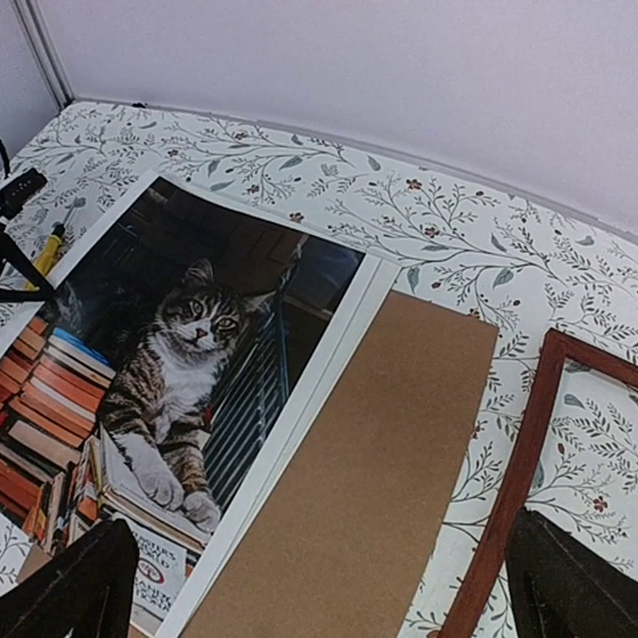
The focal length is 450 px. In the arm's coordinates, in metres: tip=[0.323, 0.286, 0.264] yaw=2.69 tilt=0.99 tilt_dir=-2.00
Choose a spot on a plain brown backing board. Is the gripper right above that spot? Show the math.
Plain brown backing board: pixel (330, 558)
Where the gripper would land: (332, 562)
Gap right in the image ≈ -0.003 m
Gap up in the image ≈ 0.003 m
Image right, in the arm's axes = (cos(yaw), sin(yaw)) = (cos(2.69), sin(2.69)) = (-0.900, 0.436)
Image up, in the arm's axes = (-sin(yaw), cos(yaw)) = (-0.436, -0.900)
Move = gap right · image right + gap up · image up = -0.003 · (-0.900, 0.436) + 0.003 · (-0.436, -0.900) = (0.001, -0.004) m
New position = tip + move = (0.323, 0.286) + (0.001, -0.004) = (0.324, 0.282) m
Distance to move = √(0.001² + (-0.004)²) = 0.004 m
Lined up (within 0.02 m)? 0.004 < 0.02, so yes
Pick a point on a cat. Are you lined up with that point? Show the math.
Cat: pixel (153, 408)
Where the gripper would land: (332, 562)
Gap right in the image ≈ -0.153 m
Gap up in the image ≈ 0.128 m
Image right, in the arm's axes = (cos(yaw), sin(yaw)) = (cos(2.69), sin(2.69)) = (-0.900, 0.436)
Image up, in the arm's axes = (-sin(yaw), cos(yaw)) = (-0.436, -0.900)
Move = gap right · image right + gap up · image up = -0.153 · (-0.900, 0.436) + 0.128 · (-0.436, -0.900) = (0.082, -0.182) m
New position = tip + move = (0.323, 0.286) + (0.082, -0.182) = (0.405, 0.104) m
Distance to move = √(0.082² + (-0.182)²) = 0.200 m
Lined up (within 0.02 m)? 0.200 ≥ 0.02, so no
